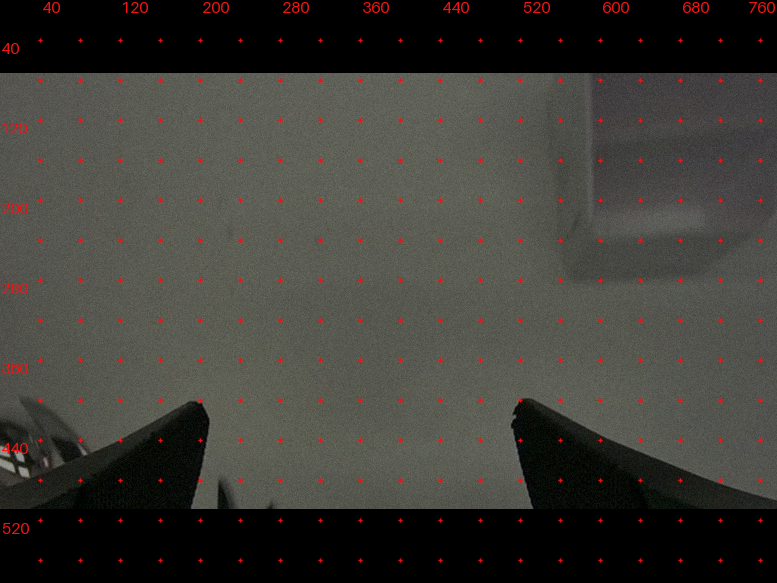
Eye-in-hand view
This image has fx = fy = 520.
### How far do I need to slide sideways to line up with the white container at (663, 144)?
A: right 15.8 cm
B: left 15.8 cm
A

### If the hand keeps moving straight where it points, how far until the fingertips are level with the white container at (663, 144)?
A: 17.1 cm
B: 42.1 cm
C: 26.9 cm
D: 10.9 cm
A

